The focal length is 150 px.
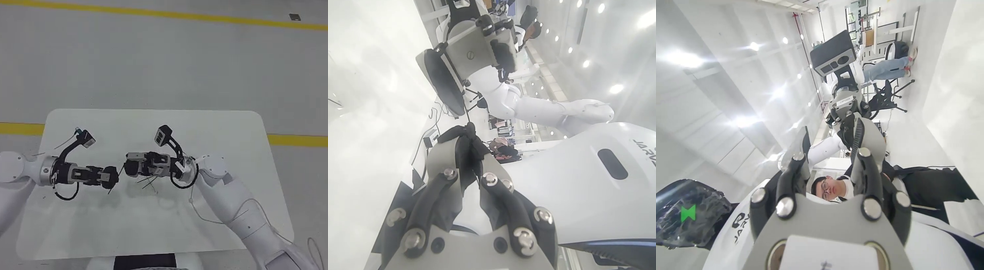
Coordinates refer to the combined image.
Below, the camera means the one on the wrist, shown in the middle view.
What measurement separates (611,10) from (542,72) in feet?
7.237

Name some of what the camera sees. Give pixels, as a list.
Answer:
- zip tie (467,111)

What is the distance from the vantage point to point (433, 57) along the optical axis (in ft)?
0.478

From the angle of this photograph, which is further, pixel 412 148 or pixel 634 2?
pixel 634 2

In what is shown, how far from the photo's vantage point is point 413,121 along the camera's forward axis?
1.436 ft

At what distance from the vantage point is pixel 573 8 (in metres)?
5.072

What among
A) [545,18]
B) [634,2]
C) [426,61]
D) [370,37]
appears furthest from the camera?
[545,18]

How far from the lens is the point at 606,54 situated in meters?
4.412

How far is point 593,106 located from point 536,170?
28.7cm

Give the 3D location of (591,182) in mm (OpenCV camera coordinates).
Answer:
(193, 96, 316)

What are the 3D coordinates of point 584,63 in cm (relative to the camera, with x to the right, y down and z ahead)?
(279.4, -217.9, 505.8)

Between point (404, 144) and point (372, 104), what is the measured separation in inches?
5.07

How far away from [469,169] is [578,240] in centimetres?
32.3

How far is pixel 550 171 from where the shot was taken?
14.39 inches

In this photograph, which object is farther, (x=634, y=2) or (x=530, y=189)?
(x=634, y=2)

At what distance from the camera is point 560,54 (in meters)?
5.887

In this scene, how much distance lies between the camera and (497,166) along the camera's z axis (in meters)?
0.103

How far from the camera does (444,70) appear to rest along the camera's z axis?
157 millimetres
